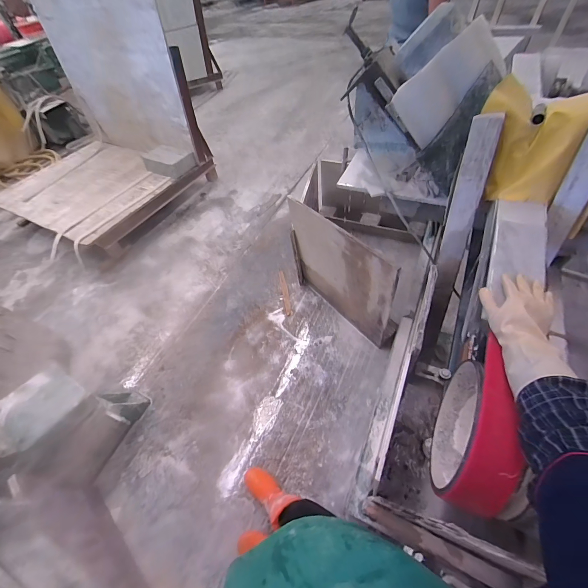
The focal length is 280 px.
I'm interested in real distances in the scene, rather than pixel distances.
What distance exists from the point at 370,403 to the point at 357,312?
39.1 centimetres

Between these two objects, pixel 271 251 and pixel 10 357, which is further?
pixel 271 251

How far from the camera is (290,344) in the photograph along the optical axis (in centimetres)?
141.2

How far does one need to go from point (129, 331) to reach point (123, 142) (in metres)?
1.597

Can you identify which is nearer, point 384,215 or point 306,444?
point 306,444

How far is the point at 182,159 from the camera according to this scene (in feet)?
6.429

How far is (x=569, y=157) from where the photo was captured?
24.91 inches

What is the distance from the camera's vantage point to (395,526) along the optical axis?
71.4 cm

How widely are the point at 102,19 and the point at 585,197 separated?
2.419 metres

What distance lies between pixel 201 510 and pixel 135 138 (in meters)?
2.368

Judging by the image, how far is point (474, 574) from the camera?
0.624 metres

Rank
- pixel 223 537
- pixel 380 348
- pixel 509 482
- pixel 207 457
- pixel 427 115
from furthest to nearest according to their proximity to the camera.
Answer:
pixel 380 348 → pixel 207 457 → pixel 223 537 → pixel 427 115 → pixel 509 482

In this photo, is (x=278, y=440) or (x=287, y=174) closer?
(x=278, y=440)

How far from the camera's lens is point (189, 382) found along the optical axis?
135.3 cm

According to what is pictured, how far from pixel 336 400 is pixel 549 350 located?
0.913 m

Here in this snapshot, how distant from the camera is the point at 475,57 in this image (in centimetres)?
63.5

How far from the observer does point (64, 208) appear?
184.5 centimetres

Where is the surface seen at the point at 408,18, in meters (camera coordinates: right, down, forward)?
(0.554, -1.328, 1.365)

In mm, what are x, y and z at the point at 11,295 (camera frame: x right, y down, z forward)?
(-1852, 11, 1855)

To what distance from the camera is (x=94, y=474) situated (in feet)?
3.482

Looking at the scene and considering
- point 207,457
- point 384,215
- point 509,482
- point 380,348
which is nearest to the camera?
point 509,482

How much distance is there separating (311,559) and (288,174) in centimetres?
221.5

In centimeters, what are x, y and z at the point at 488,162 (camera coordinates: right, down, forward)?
(46.1, -31.2, 67.1)
